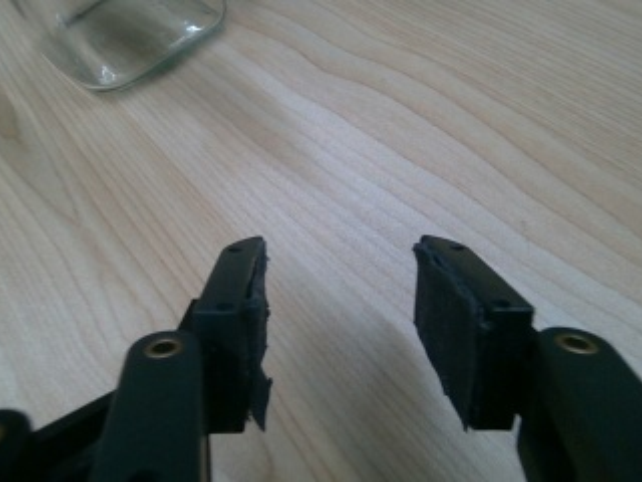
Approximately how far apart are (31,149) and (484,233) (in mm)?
165

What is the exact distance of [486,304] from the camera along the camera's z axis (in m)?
0.069

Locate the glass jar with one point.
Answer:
(125, 35)

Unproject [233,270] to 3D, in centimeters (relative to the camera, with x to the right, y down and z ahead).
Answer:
(-1.7, 0.6, 8.3)

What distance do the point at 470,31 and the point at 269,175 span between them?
106mm

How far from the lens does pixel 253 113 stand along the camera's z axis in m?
0.164

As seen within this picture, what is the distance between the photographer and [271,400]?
11.5cm

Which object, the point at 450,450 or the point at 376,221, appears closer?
the point at 450,450

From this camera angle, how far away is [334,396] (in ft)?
0.376

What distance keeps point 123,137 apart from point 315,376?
0.374 ft

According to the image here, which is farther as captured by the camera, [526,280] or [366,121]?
[366,121]

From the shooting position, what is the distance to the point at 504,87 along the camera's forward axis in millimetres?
165

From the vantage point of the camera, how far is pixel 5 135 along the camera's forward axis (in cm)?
16.5

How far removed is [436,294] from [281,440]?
0.057 meters

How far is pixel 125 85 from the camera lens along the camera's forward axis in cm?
17.5

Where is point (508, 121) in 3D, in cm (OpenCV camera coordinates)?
(6.7, -4.2, 15.7)

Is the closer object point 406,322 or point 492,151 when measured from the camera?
point 406,322

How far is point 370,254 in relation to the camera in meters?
0.134
